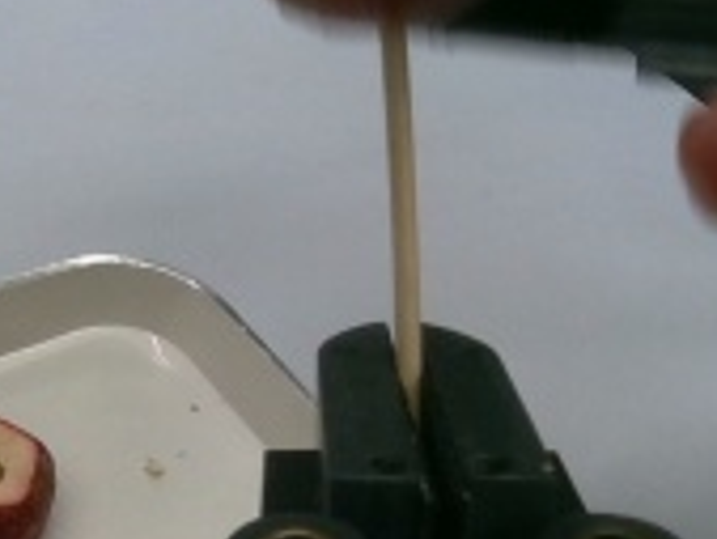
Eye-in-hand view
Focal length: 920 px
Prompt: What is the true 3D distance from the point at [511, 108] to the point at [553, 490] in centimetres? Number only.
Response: 34.9

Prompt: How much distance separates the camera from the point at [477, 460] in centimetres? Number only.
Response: 7.7

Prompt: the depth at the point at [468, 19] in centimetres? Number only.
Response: 10.2

